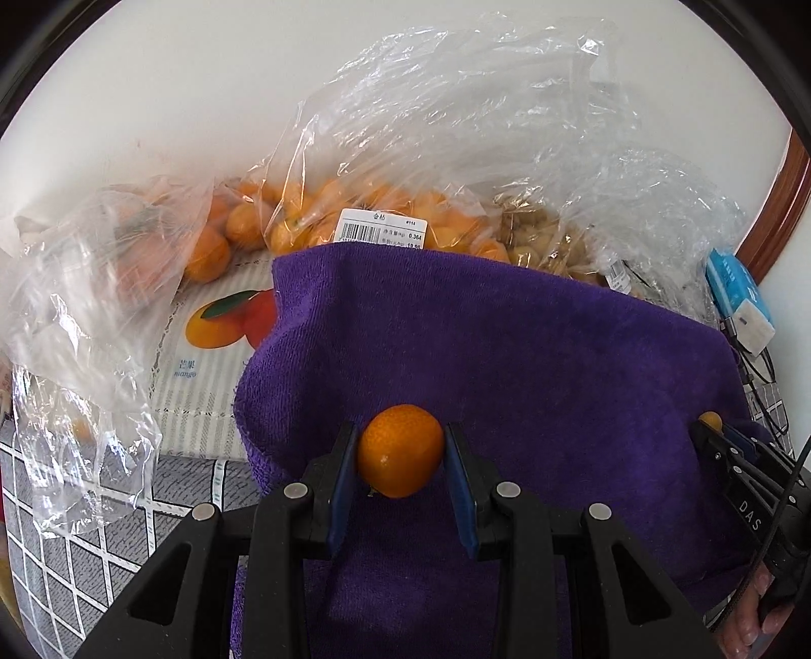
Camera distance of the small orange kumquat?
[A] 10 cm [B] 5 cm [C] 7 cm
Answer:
A
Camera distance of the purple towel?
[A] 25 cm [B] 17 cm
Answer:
B
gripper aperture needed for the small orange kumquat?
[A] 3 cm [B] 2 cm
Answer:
A
